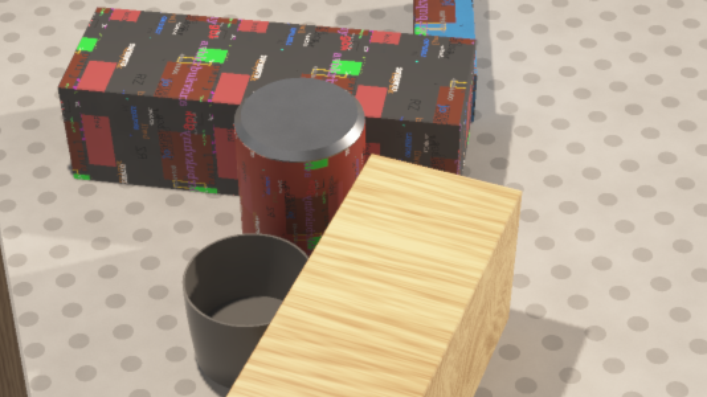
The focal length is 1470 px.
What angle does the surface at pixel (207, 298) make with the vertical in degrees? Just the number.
4
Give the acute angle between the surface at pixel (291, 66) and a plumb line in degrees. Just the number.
90
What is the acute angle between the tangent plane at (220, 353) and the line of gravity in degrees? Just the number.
3
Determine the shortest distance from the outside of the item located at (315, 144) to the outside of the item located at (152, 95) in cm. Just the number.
0.9
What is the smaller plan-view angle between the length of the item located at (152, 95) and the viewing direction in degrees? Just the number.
81
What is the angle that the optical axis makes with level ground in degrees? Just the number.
42
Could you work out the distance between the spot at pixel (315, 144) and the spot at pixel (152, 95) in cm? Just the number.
14.0
